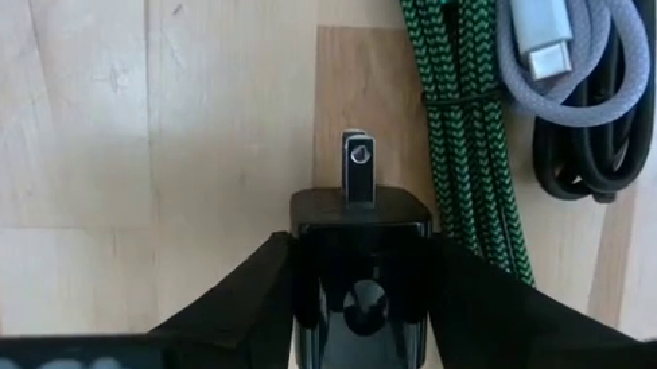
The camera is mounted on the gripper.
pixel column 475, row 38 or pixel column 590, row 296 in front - Pixel column 475, row 38.
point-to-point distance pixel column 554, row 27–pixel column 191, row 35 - 8 centimeters.
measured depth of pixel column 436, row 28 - 10 centimeters.
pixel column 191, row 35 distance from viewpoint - 11 centimeters.
